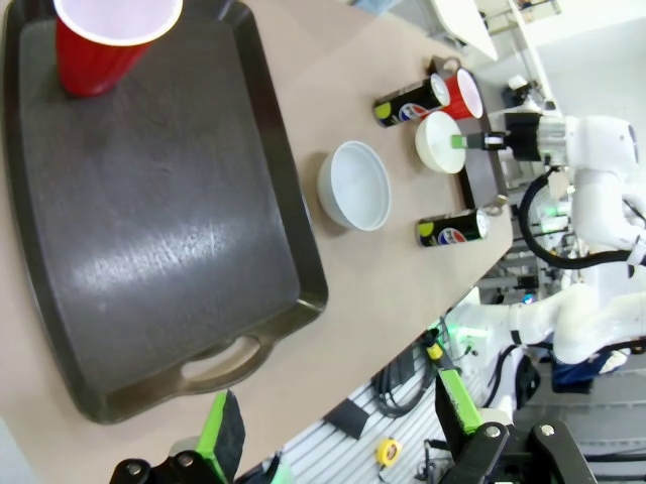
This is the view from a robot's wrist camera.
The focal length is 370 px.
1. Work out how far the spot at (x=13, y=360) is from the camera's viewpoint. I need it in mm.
211 mm
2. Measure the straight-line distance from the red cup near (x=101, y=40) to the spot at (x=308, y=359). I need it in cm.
37.2 cm
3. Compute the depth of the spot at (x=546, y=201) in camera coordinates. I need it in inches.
96.6 in
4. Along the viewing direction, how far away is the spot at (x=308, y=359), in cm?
41.2 cm
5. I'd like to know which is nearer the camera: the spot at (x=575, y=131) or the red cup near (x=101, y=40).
the red cup near (x=101, y=40)
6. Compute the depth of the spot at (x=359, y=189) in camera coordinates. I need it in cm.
49.2 cm
